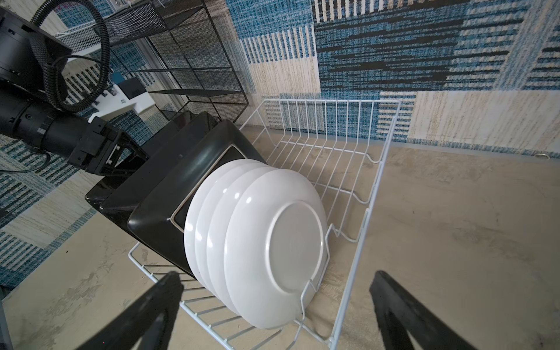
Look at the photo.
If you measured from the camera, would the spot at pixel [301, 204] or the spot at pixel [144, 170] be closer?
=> the spot at pixel [301, 204]
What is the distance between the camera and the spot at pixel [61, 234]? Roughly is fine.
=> 629 mm
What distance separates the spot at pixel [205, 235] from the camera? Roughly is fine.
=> 224 mm
